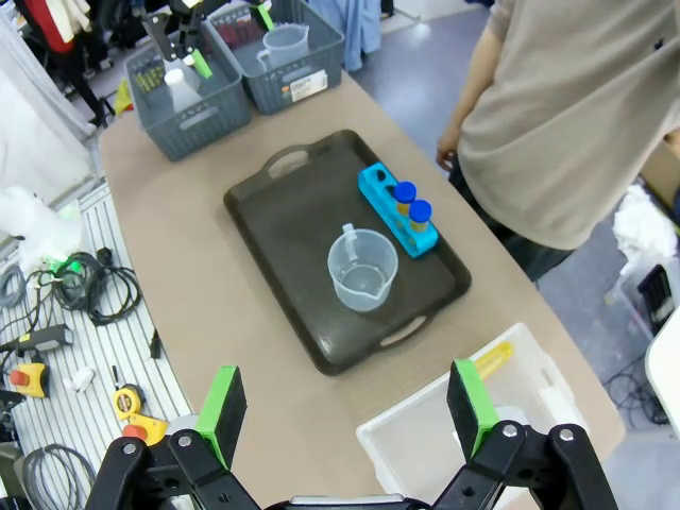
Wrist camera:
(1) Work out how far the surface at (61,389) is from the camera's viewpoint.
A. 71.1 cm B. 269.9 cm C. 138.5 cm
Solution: A.
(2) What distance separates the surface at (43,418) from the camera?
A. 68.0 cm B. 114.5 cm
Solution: A.
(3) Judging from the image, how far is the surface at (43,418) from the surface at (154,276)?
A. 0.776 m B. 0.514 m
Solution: B.
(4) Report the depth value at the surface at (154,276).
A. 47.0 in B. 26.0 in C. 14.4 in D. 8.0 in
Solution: B.
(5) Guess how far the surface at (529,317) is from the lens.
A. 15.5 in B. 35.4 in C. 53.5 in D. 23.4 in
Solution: D.
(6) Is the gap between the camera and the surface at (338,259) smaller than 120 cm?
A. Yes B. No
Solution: A.
